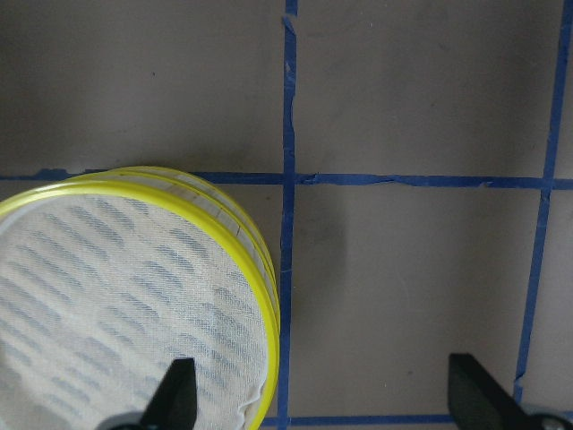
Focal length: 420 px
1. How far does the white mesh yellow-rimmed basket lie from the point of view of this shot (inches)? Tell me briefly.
11.2 in, roughly.
